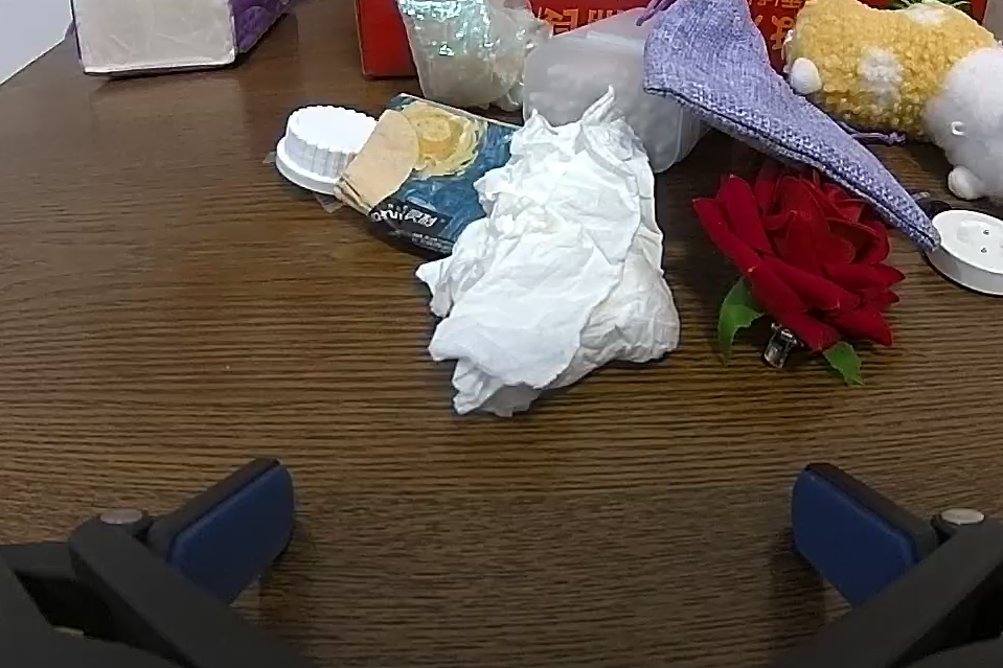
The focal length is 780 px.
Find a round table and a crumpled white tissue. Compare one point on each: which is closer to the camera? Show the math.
Round table: at (27, 311), depth: about 20.8 cm
Crumpled white tissue: at (550, 269), depth: about 18.3 cm
Depths: 18.3 < 20.8
Closer: crumpled white tissue
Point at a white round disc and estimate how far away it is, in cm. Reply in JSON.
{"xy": [984, 250], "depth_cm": 22.6}
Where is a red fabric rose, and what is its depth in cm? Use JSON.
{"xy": [801, 258], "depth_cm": 18.7}
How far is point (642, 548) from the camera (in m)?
0.15
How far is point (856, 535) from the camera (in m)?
0.11
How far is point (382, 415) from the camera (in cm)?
17.8
